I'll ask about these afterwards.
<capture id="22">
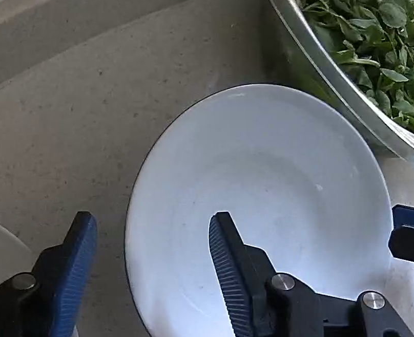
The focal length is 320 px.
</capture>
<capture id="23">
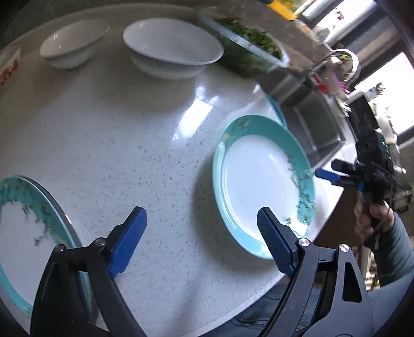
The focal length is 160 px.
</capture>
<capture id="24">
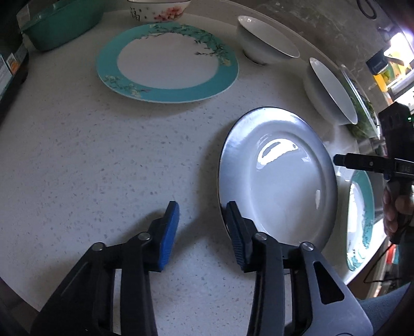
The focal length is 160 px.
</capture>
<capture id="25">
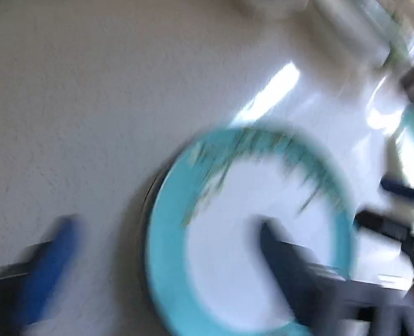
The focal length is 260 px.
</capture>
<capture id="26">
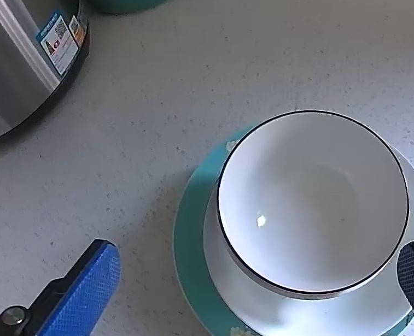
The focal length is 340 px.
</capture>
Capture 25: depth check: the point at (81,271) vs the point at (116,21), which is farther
point at (116,21)
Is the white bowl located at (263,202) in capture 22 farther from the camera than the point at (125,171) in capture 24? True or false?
True
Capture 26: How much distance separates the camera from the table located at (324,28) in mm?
401
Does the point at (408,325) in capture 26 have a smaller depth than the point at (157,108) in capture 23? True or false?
False
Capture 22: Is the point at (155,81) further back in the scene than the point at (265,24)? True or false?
False
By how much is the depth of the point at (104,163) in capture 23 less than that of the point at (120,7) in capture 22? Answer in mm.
59
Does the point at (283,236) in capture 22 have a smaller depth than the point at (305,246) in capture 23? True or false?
False
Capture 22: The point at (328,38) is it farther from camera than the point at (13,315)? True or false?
True
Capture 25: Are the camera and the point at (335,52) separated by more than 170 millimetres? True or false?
True
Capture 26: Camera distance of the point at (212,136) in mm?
367
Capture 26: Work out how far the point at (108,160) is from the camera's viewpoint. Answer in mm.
375
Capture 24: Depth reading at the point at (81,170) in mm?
107
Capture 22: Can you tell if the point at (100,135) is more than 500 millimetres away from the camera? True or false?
False
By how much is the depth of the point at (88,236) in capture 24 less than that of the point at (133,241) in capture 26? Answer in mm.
236
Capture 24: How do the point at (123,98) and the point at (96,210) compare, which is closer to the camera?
point at (96,210)
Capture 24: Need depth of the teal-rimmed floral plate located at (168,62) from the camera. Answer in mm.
150
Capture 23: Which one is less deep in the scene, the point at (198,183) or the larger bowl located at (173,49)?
point at (198,183)
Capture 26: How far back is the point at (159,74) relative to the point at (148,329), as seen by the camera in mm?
120
